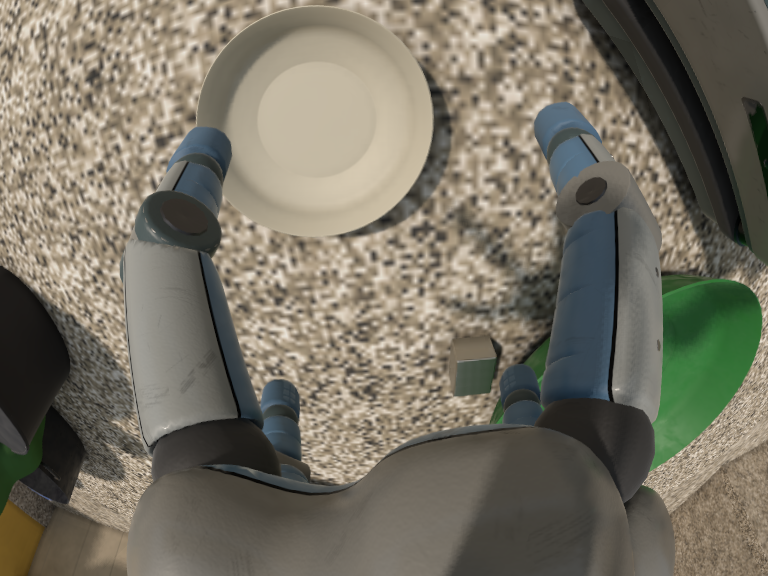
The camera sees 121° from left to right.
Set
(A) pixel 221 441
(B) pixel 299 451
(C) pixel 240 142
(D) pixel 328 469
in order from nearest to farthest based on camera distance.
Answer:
(A) pixel 221 441
(B) pixel 299 451
(C) pixel 240 142
(D) pixel 328 469

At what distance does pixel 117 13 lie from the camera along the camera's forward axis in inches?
10.33

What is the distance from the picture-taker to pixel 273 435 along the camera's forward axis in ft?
0.484

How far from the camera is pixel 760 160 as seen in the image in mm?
180

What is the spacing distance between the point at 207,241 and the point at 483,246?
414 millimetres

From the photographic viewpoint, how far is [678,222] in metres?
0.427

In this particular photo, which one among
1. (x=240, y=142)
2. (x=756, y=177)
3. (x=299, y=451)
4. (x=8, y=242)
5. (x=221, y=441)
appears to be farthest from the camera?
(x=8, y=242)

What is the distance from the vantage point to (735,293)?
1.255 ft

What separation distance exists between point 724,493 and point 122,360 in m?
2.404

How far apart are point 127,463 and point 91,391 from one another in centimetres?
34.9

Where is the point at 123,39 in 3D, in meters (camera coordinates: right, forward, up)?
(-0.312, 0.283, 0.297)

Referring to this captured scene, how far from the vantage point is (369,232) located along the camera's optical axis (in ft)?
1.439

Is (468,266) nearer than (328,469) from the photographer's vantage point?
Yes

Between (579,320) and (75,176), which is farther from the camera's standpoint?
(75,176)

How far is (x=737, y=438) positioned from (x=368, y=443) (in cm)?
160.9

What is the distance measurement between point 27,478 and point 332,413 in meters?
1.258

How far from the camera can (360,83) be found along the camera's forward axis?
0.336 m

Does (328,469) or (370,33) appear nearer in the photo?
(370,33)

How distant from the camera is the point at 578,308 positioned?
0.189ft

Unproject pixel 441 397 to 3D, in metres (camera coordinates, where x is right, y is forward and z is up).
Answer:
(0.100, 0.609, -0.190)

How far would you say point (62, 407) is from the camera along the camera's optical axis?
0.673 meters

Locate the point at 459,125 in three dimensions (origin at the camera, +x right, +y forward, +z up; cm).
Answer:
(8.3, 36.8, 17.9)

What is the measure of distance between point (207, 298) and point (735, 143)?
15.98 inches
